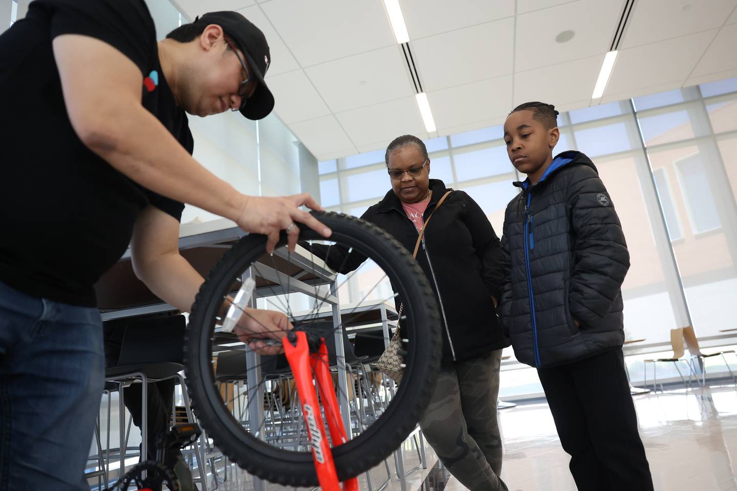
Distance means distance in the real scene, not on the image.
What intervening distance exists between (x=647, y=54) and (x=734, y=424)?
416 centimetres

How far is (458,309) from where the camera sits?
1603 millimetres

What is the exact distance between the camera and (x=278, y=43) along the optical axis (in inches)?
185

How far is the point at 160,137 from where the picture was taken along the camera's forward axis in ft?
2.17

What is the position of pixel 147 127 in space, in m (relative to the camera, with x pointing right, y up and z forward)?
(-0.29, 0.16, 0.65)

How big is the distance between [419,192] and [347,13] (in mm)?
3173

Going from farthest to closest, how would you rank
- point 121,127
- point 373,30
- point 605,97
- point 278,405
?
point 605,97, point 373,30, point 278,405, point 121,127

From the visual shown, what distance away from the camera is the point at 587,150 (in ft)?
25.1

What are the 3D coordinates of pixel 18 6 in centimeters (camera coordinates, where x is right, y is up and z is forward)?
(-217, 148, 303)

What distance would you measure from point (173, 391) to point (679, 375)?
23.3 ft

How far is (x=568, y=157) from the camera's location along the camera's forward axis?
156cm

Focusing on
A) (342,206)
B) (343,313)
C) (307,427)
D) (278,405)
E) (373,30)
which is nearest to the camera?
(307,427)

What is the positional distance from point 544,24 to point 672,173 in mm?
4085

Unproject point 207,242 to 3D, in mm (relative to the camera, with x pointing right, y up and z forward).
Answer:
(-479, 8, 1455)

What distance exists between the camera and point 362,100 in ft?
19.3

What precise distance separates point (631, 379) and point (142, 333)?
7.27m

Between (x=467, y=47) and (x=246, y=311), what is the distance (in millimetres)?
4836

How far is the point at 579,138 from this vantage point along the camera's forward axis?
25.2ft

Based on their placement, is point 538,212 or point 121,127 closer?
point 121,127

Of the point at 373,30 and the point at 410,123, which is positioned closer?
the point at 373,30

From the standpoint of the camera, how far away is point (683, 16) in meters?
4.94

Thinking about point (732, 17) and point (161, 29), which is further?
point (732, 17)

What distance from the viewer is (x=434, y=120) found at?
6641 mm
